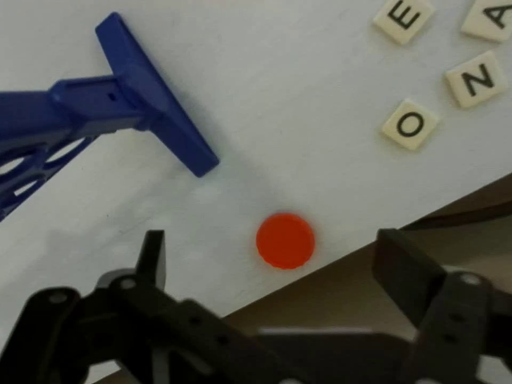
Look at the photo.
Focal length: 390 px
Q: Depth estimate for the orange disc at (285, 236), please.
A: Close to 0.216 m.
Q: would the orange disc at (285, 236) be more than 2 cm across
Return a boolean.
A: true
